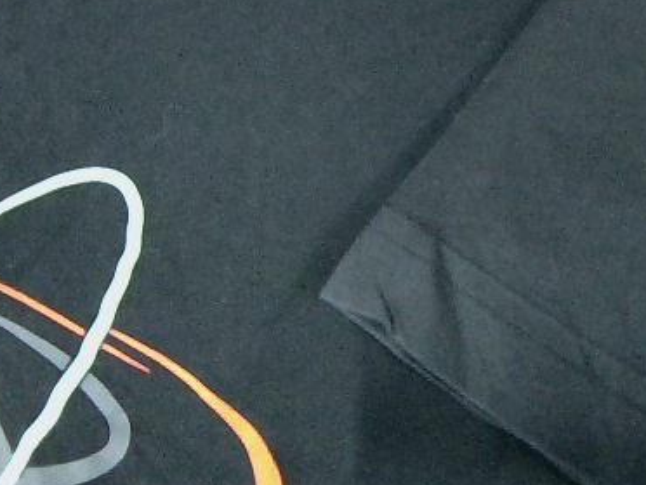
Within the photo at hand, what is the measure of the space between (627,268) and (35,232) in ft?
0.46

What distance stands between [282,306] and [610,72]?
0.09m

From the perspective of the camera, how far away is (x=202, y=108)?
0.657 ft

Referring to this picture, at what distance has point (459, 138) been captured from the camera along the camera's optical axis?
0.589 feet

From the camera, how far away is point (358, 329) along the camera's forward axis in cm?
18.6

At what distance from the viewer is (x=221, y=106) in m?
0.20

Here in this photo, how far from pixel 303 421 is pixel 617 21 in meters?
0.12

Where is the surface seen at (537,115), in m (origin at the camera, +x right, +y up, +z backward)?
(0.048, 0.028, -0.175)

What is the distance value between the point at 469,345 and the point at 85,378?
92 millimetres

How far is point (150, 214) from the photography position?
0.657 feet

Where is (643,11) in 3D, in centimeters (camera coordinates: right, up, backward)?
(7.1, 5.2, -17.2)

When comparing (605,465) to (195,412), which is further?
(195,412)

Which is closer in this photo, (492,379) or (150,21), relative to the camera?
(492,379)

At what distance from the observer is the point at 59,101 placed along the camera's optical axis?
208 mm

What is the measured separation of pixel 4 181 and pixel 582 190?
141 millimetres

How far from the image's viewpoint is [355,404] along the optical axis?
7.26 inches

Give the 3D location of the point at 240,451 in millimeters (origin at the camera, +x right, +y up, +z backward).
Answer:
(-19, -48, -190)

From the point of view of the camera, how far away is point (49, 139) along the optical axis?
0.21 m

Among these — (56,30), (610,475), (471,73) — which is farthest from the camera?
(56,30)

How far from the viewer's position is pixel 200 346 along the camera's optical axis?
0.19m

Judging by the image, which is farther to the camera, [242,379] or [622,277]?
[242,379]

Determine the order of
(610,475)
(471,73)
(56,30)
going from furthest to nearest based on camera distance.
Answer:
(56,30) > (471,73) > (610,475)
